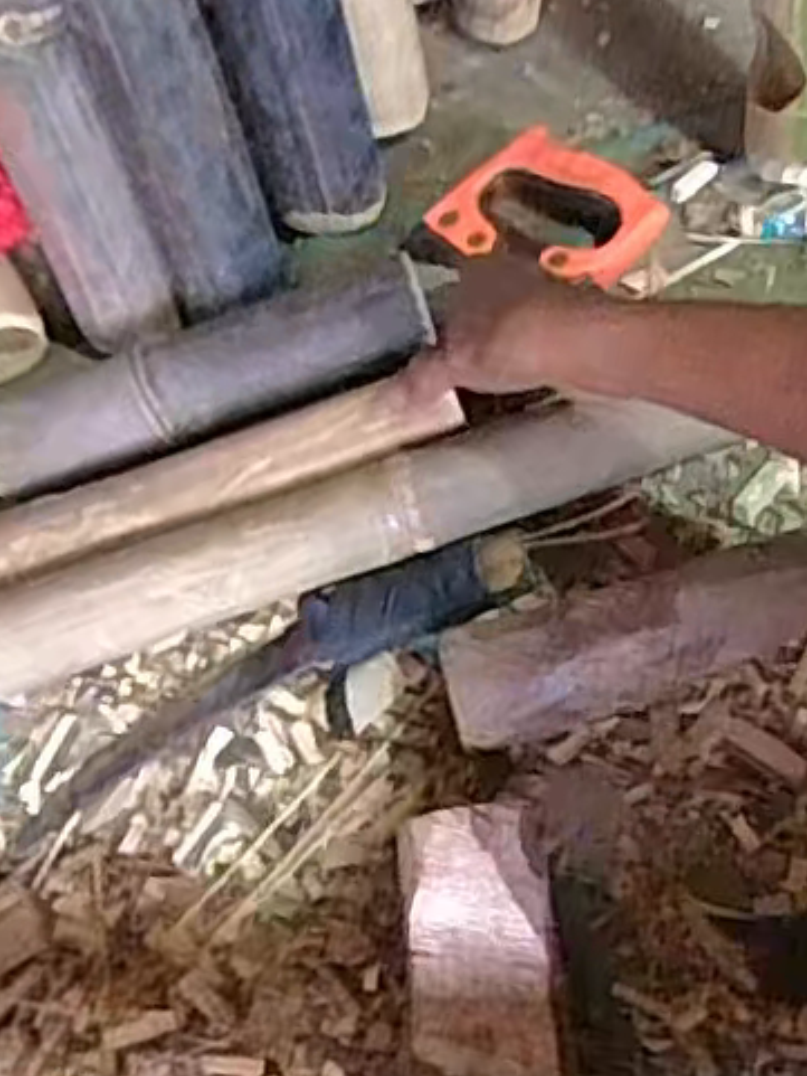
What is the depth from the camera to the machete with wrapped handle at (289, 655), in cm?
70.3
